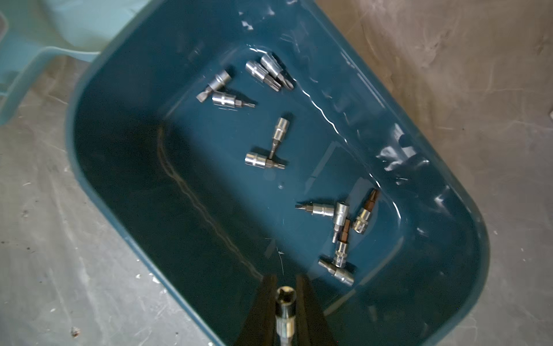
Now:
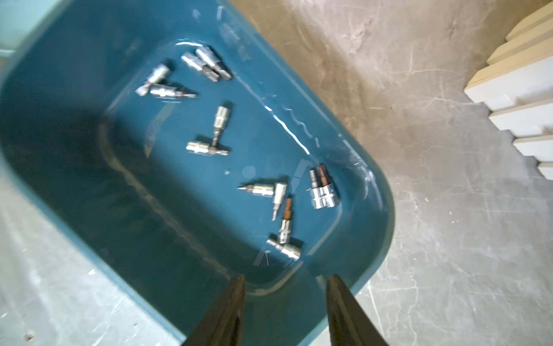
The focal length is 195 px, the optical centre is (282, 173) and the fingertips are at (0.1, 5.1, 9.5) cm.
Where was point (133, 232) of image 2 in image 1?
[184, 240]
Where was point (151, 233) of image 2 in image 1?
[201, 243]
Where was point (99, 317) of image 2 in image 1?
[142, 321]
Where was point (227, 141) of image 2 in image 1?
[284, 155]
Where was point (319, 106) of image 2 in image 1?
[404, 121]
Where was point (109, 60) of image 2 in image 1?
[172, 64]
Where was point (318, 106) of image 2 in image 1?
[403, 122]
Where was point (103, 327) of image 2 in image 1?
[146, 332]
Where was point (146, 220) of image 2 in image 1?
[198, 230]
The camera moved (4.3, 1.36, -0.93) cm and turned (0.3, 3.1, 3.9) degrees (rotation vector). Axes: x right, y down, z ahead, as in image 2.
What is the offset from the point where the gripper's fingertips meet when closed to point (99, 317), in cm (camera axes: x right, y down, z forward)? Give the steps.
In image 1: (142, 321)
Lens distortion: small
With the camera's turn undone = (142, 321) rotated by (-0.3, -3.1, -3.9) degrees = (136, 339)
Parallax in x = 136 - 99 = 37 px
Pixels from centre = 136 - 282 = -146 px
Depth = (focal length · move right - pixels from centre · move ahead) / parallax = (195 · 4.3 - (-146) · (-0.93)) / 37 = (838.5 - 135.78) / 37 = 702.72 / 37 = 19.0 cm
Right of the camera ≈ -17.9 cm
Down from the camera ≈ 13.0 cm
From the fingertips = (right, down, depth) - fingertips = (-17.9, 13.0, 19.0) - (0.1, 5.1, 9.5) = (-18.0, 7.9, 9.5) cm
Would closing now pinch that exact spot? no
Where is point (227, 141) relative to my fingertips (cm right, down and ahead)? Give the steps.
In image 1: (284, 155)
Lens distortion: small
With the camera's turn undone = (284, 155) rotated by (-0.3, -3.1, -3.9) degrees = (272, 156)
Parallax in x = 272 - 227 = 45 px
Pixels from centre = 272 - 282 = -10 px
Depth = (focal length · move right - pixels from centre · move ahead) / parallax = (195 · 4.3 - (-10) · (-0.93)) / 45 = (838.5 - 9.3) / 45 = 829.2 / 45 = 18.4 cm
Right of the camera ≈ -5.1 cm
Down from the camera ≈ -2.8 cm
From the fingertips = (right, down, depth) - fingertips = (-5.1, -2.8, 18.4) - (0.1, 5.1, 9.5) = (-5.2, -7.9, 8.9) cm
Would closing now pinch that exact spot? no
